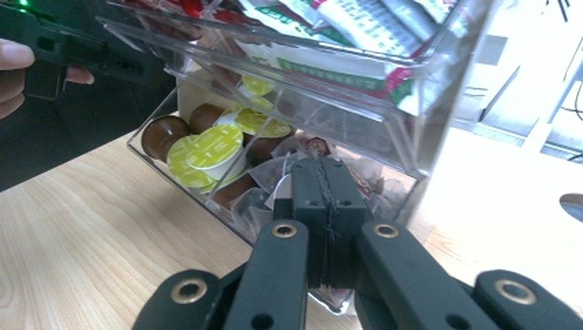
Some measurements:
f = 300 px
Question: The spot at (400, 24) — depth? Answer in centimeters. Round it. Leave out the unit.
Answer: 14

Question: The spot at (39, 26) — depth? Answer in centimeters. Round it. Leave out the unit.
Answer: 20

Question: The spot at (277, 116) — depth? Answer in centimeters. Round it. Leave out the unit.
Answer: 23

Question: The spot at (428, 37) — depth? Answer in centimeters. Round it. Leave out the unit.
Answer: 14

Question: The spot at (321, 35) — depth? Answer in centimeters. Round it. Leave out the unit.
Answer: 15

